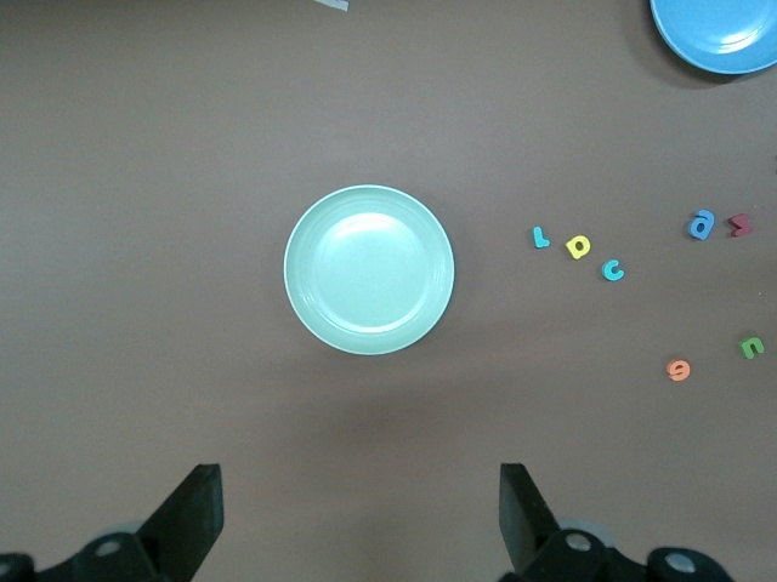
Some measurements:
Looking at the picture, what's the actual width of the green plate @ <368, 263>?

19.6 cm.

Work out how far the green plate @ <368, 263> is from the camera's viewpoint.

56.2 cm.

